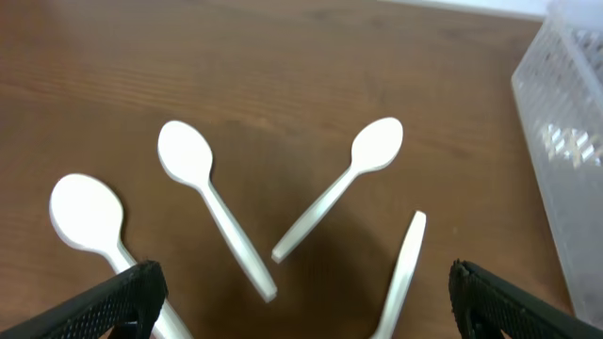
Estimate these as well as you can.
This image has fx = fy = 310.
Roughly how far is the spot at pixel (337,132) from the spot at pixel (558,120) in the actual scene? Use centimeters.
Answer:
19.1 cm
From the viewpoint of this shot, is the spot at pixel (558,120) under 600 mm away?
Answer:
Yes
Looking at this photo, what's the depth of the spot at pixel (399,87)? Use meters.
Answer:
0.353 m
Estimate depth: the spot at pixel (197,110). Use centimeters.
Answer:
30.1 cm
